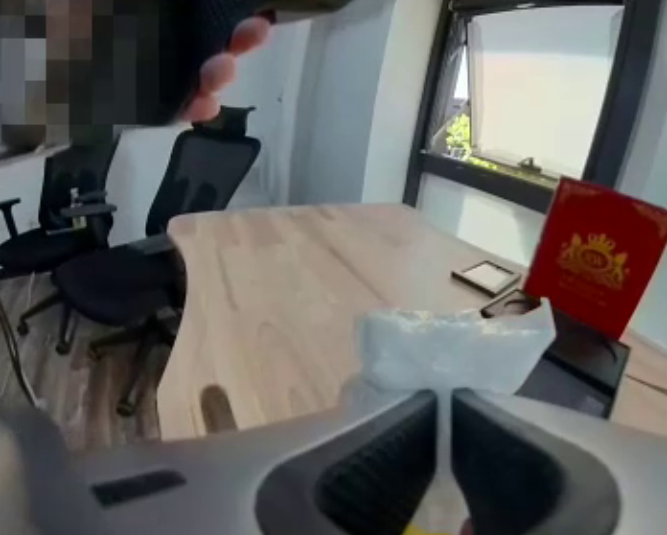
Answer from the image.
In this picture, how far from the camera is the surface at (639,202) (centimetres)? Use a full sentence.
Answer: The estimated depth of the surface at (639,202) from the camera is 21.6 centimeters.
Could you estimate how much farther the surface at (453,148) is from the camera than the surface at (275,409) (centimetres)? Use a full sentence.
Answer: The front-to-back separation from the surface at (275,409) back to the surface at (453,148) is 98.9 centimeters.
If I'm looking through this camera, how far away is the surface at (330,302) (centimetres)? Use a full sentence.
Answer: Measured from the camera, the surface at (330,302) is 49.7 centimeters away.
From this vantage point, how far off is the surface at (376,89) (centimetres)? Tell me briefly.
Answer: The surface at (376,89) is at a depth of 112.5 centimeters.
Tell me: the surface at (495,198) or the surface at (597,181), which is nearer the camera? Use a full sentence.
Answer: Comparing the surface at (495,198) and the surface at (597,181), the smaller distance from the camera belongs to the surface at (597,181).
how far is the surface at (275,409) from the surface at (495,198) in real life
Give it in centimetres. Use a full sentence.
Answer: The vector from the surface at (495,198) to the surface at (275,409) has a length of 111.3 centimeters.
